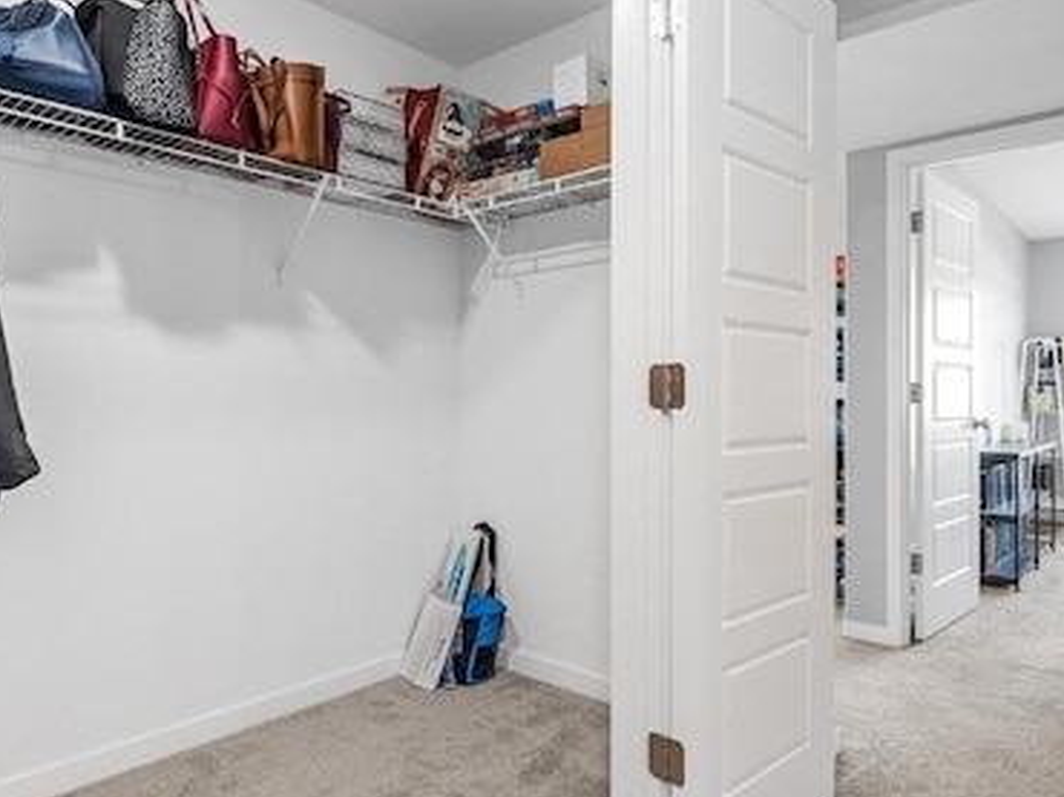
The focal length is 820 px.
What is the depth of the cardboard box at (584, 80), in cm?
265.0
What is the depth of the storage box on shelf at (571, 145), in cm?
252.6
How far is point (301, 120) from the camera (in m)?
2.309
